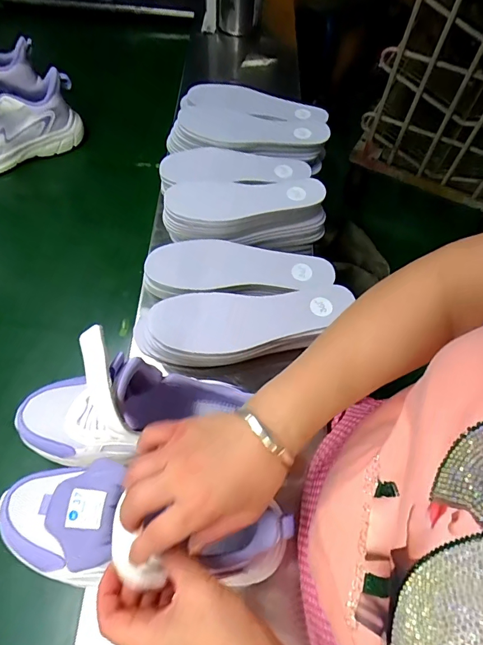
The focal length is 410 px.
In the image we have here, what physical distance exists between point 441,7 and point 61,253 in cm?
157.7

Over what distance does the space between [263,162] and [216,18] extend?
57.7cm

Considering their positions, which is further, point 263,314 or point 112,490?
point 263,314

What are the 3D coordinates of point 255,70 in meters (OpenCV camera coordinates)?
(0.035, -0.637, 1.031)

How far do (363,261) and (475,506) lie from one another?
3.455 feet

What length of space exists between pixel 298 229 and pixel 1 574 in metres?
0.528

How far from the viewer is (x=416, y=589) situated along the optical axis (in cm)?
17.0

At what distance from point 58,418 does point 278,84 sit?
3.236 feet

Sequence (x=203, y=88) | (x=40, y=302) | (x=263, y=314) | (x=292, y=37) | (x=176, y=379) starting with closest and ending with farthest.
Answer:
(x=176, y=379) → (x=263, y=314) → (x=40, y=302) → (x=203, y=88) → (x=292, y=37)

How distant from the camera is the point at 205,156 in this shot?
0.597 metres

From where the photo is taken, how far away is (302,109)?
67.4 cm

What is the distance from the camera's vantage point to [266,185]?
58.2 centimetres

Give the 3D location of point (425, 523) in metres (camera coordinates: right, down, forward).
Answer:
(0.082, 0.089, 0.181)

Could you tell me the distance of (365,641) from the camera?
223 millimetres

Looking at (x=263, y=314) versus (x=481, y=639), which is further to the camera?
(x=263, y=314)

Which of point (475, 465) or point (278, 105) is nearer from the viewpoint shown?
point (475, 465)

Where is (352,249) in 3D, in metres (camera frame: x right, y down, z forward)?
(0.315, -0.206, 1.154)

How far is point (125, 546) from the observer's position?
0.974 ft

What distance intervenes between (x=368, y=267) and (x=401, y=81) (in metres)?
0.877

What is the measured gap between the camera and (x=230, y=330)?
0.451 meters

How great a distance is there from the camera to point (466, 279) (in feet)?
0.882

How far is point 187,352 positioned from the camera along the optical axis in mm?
442

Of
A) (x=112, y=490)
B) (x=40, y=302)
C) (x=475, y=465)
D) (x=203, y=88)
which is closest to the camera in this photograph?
(x=475, y=465)
